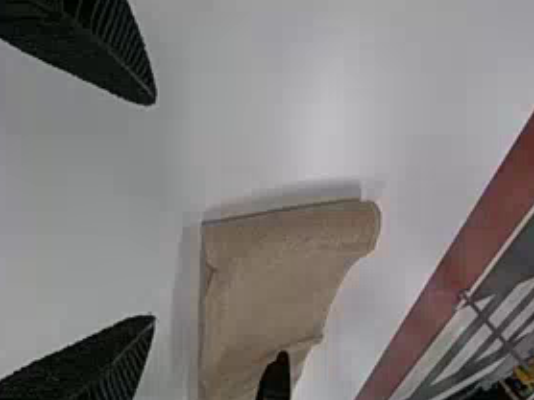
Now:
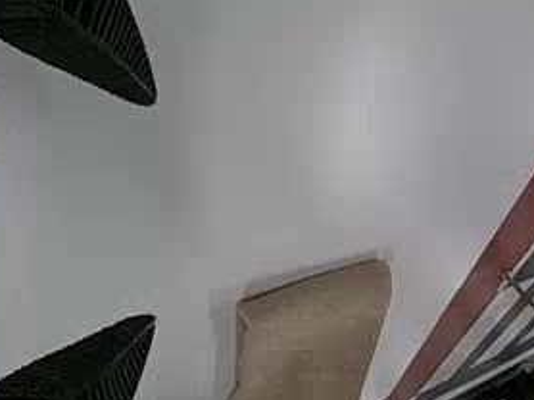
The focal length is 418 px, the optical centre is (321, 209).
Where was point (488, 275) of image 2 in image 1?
[445, 294]
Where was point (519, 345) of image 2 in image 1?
[476, 363]
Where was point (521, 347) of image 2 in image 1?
[478, 365]
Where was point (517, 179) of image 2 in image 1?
[462, 206]
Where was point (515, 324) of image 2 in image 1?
[472, 342]
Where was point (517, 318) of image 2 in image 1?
[474, 336]
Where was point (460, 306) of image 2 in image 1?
[419, 324]
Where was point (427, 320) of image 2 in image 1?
[383, 336]
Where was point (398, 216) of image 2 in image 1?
hidden
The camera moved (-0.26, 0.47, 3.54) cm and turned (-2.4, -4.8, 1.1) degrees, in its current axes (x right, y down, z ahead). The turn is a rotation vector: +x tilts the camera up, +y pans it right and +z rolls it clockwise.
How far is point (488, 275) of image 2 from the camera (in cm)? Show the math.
In image 1: (445, 294)
Lens distortion: small
With the camera's turn undone = (445, 294) rotated by (2.4, 4.8, -1.1) degrees = (485, 275)
Shift in x = 485 - 488 = -3 px, too small to triangulate
Depth ≈ 334.1 cm
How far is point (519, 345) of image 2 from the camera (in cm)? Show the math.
In image 1: (476, 363)
Lens distortion: small
With the camera's turn undone = (476, 363) rotated by (2.4, 4.8, -1.1) degrees = (517, 345)
Shift in x = 517 - 519 = -2 px, too small to triangulate
Depth ≈ 606.2 cm
